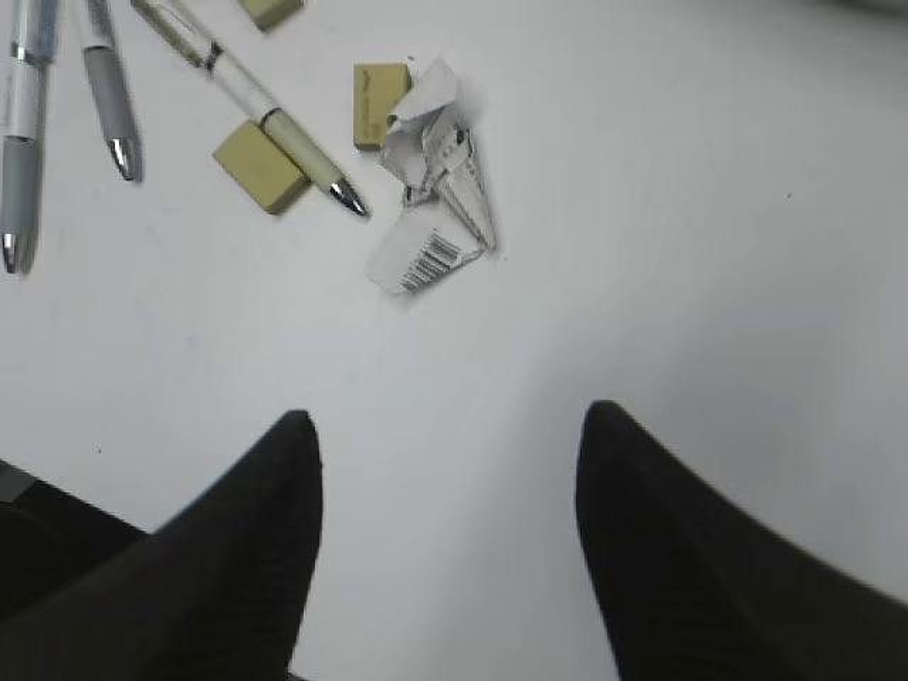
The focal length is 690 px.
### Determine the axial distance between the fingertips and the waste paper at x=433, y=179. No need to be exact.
Approx. 0.16 m.

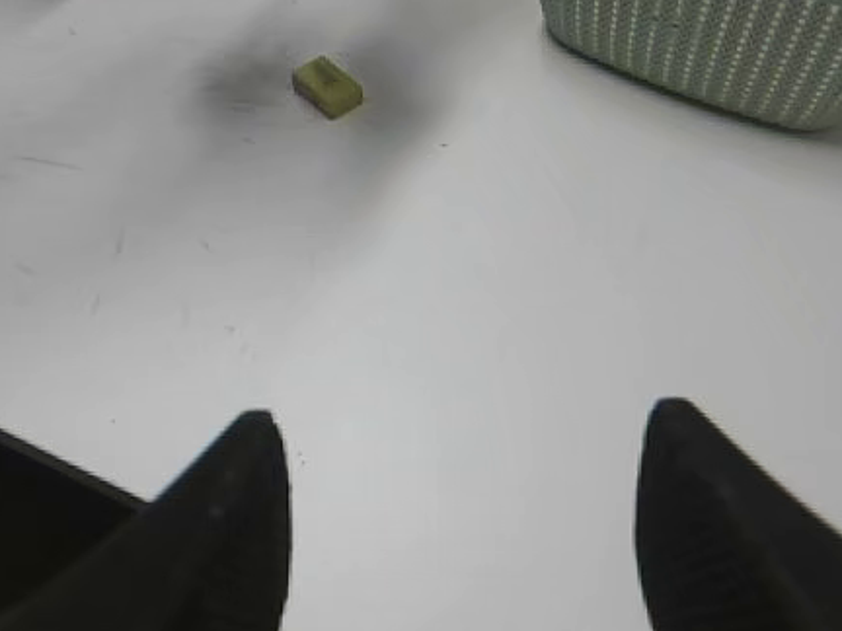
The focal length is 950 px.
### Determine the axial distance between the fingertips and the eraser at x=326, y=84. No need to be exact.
Approx. 0.38 m.

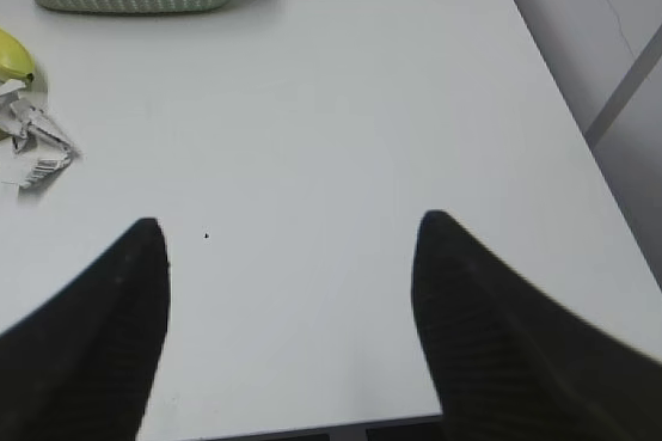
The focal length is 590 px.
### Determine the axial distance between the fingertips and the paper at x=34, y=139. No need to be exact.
Approx. 0.28 m.

